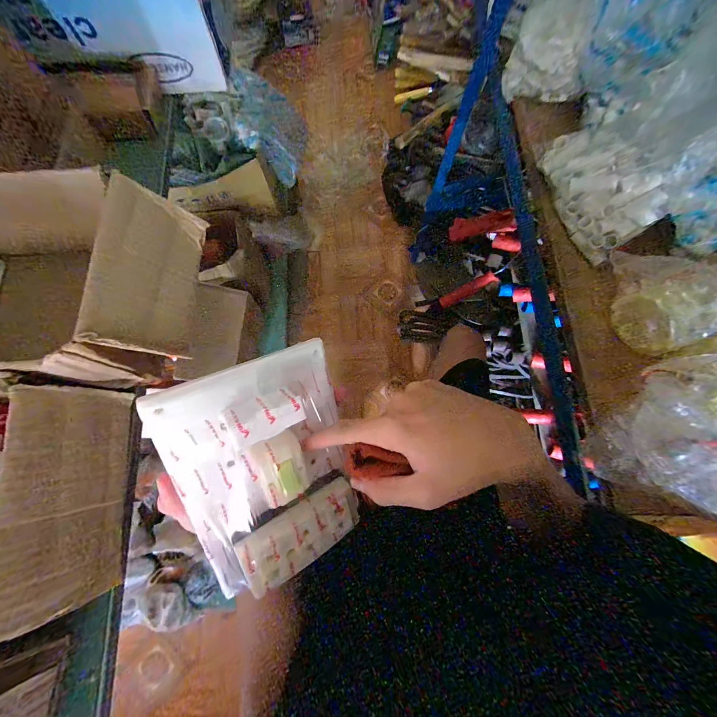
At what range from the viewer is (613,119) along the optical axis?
0.47 m

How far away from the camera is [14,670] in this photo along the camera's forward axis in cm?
26.7

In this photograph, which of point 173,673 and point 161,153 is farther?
point 173,673

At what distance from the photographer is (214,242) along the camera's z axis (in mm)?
920

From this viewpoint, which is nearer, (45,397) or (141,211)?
(45,397)

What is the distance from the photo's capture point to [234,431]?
208 mm

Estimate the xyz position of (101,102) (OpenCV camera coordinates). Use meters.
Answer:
(-0.372, -0.370, 0.446)

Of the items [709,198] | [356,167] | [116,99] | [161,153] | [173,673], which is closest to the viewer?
[709,198]

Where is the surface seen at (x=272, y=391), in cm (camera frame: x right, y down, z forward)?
(-6.3, 2.5, 22.7)

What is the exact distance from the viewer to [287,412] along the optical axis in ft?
0.74

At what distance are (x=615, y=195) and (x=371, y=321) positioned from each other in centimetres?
88.3

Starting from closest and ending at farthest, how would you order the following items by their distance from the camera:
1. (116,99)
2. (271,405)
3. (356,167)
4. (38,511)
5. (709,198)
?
(271,405)
(38,511)
(709,198)
(116,99)
(356,167)

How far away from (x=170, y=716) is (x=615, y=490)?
127.6 cm

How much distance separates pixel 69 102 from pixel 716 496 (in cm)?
94.6

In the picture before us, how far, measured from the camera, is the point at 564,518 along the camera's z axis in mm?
294

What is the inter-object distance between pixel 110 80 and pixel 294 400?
576 millimetres

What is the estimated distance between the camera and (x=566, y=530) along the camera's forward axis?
29.3 cm

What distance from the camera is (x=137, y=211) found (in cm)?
34.3

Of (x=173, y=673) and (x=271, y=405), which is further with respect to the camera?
(x=173, y=673)

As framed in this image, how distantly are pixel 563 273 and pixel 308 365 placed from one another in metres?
0.46

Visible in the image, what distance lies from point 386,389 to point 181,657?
1.02 metres

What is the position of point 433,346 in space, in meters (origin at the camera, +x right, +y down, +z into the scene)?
(0.260, -0.043, 1.073)

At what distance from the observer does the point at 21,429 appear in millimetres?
267
